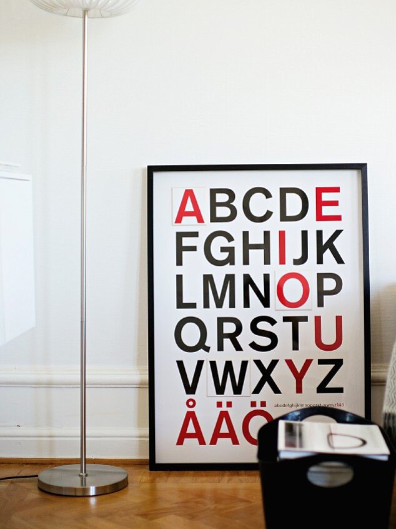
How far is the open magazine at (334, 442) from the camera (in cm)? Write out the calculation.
Edges: (277, 442), (386, 443)
True size: about 27.5 cm
Apparent size = sqrt((386 - 277)^2 + (443 - 442)^2) = 109 px
Focal length: about 710 px
Depth = focal length * true size / apparent size = 710 * 27.5 / 109 = 179.1 cm
